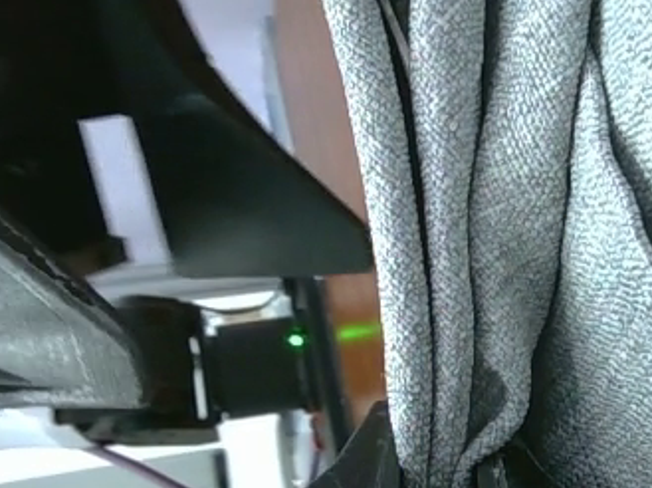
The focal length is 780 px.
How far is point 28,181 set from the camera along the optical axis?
235 millimetres

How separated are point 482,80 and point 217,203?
13.8 cm

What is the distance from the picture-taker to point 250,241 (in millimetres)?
232

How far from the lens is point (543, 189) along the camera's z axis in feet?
0.346

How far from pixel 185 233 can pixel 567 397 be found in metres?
0.155

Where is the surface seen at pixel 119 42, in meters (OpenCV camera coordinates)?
(-0.058, -0.057, 0.240)

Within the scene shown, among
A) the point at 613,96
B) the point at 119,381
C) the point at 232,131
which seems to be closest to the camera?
the point at 613,96

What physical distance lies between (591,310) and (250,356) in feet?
1.327

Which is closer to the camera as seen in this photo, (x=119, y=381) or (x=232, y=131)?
(x=119, y=381)

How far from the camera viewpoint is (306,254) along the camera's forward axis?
22.2 centimetres

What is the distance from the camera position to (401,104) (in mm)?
107

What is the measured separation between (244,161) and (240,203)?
0.013m

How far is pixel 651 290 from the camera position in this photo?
0.288 ft

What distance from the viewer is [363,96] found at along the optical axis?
0.104 m

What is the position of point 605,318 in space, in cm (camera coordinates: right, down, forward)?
(3.7, 1.0, 10.0)

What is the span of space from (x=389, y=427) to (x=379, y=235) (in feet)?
0.110

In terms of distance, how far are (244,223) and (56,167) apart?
0.187ft

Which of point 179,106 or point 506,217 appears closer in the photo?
point 506,217

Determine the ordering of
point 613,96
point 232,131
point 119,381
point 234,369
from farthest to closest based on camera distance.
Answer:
point 234,369
point 232,131
point 119,381
point 613,96

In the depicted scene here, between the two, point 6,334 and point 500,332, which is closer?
point 500,332

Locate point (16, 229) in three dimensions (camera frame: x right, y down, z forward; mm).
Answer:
(-57, -2, 156)

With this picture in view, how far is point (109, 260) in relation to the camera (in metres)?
0.250

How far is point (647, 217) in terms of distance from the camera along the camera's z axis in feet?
0.304
